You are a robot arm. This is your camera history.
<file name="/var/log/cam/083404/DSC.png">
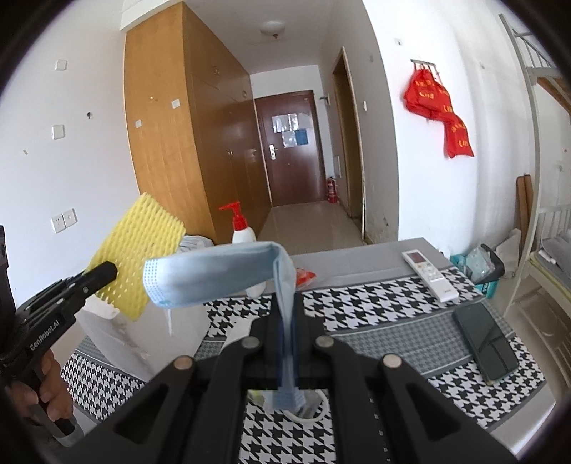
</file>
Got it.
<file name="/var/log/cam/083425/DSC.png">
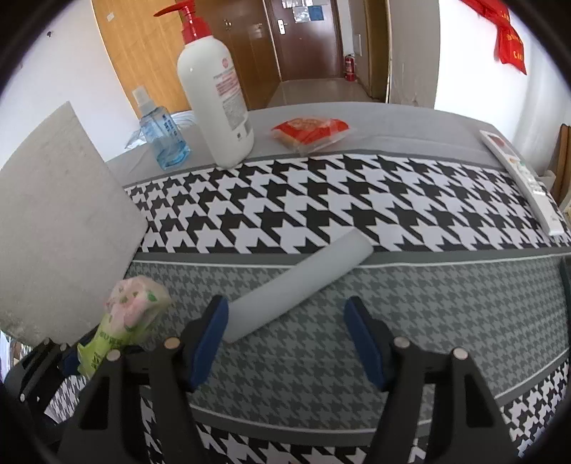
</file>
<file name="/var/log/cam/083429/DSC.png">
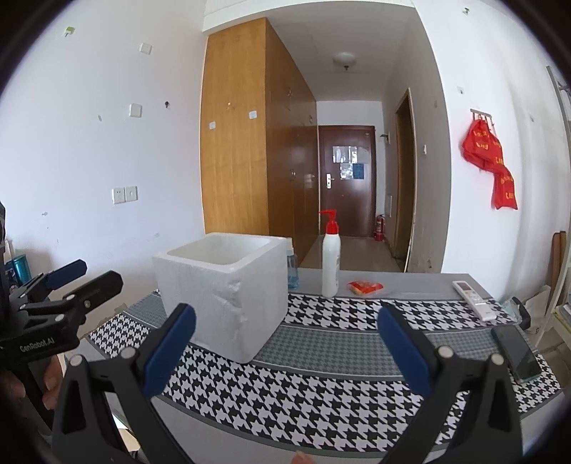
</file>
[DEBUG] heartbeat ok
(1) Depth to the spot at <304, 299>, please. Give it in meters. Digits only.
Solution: 0.49
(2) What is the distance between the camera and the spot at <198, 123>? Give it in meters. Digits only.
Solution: 1.51
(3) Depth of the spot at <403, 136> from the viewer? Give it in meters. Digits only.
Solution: 2.25
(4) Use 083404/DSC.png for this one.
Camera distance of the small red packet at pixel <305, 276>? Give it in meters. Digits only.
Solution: 0.45
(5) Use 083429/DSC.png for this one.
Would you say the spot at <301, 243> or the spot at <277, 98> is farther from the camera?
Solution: spot at <301, 243>
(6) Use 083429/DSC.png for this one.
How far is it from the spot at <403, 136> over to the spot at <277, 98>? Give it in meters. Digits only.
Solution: 1.70
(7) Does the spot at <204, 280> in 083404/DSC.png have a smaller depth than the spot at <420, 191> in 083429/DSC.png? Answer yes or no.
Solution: Yes
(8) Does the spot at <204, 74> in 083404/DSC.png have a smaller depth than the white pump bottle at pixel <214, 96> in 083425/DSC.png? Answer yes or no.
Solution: No
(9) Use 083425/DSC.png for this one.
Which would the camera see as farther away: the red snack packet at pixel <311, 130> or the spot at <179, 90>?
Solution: spot at <179, 90>
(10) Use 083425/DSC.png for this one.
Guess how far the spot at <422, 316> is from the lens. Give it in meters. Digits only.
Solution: 0.10
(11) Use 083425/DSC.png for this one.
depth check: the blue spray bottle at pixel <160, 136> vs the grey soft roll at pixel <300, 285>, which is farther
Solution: blue spray bottle
